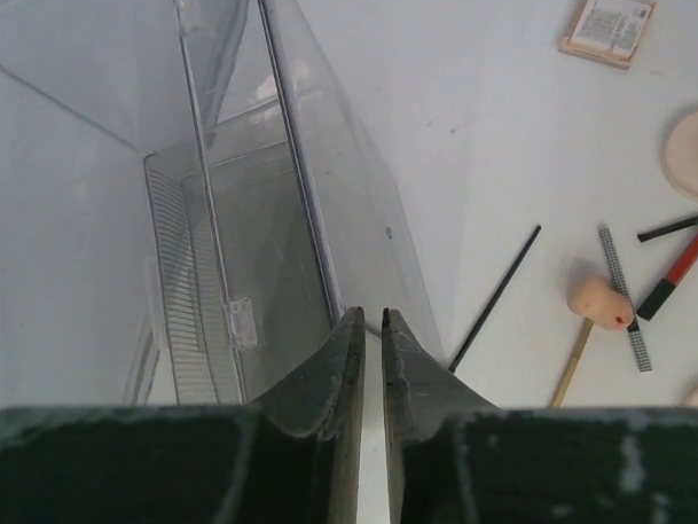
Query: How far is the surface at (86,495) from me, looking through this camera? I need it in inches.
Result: 1.2
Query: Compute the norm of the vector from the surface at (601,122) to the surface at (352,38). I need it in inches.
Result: 11.2
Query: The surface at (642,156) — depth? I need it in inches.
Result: 17.5
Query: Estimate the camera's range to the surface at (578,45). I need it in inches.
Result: 18.5
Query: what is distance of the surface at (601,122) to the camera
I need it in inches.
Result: 18.2
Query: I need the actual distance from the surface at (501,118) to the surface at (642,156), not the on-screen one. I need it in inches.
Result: 5.4
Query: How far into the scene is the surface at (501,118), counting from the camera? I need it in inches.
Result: 19.3
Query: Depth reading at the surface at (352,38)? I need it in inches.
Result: 21.9
